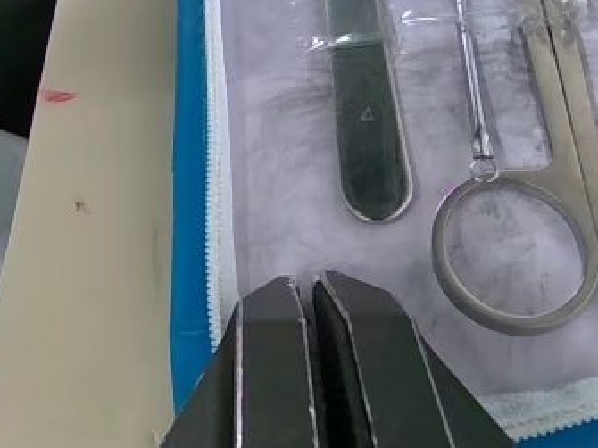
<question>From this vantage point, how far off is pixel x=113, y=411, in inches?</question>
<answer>4.4 in.</answer>
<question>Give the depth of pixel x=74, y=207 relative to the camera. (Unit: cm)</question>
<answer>13.7 cm.</answer>
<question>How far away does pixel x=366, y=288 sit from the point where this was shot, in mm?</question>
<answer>95 mm.</answer>
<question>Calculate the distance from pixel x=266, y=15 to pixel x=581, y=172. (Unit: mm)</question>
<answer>65 mm.</answer>
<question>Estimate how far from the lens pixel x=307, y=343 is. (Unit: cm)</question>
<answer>8.0 cm.</answer>
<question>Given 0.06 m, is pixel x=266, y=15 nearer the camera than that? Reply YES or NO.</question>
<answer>NO.</answer>
